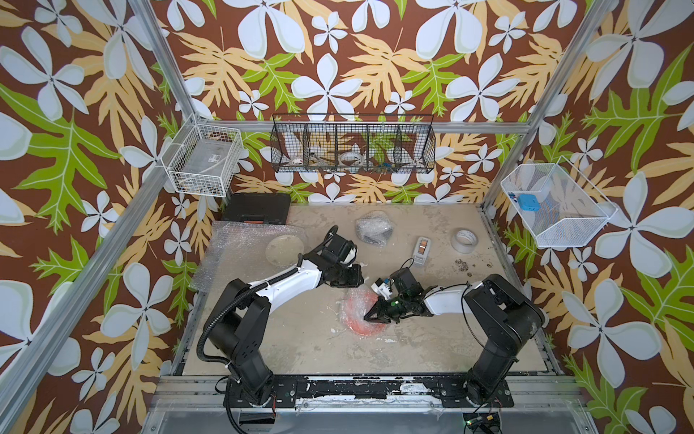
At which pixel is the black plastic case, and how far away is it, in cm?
(264, 208), 121.0 cm
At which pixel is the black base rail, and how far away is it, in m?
(343, 391), 0.765 m
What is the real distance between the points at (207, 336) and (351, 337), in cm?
53.3
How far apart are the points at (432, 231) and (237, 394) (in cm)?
90.8
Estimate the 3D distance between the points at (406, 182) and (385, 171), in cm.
25.8
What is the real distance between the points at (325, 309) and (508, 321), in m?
0.577
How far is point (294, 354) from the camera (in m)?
0.828
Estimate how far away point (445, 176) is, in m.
1.153
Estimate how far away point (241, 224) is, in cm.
108.8
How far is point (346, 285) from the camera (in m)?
0.799
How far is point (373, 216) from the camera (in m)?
1.141
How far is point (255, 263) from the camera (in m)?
1.026
